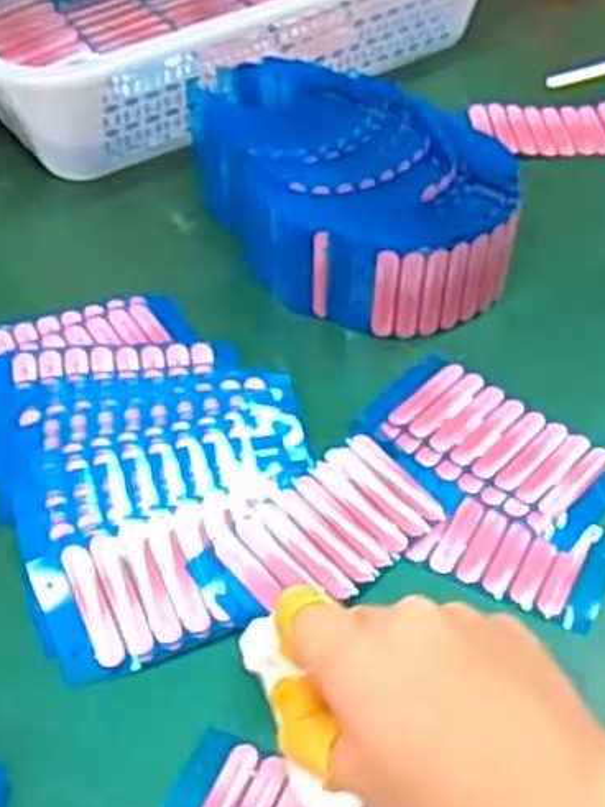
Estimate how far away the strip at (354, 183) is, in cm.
54.8
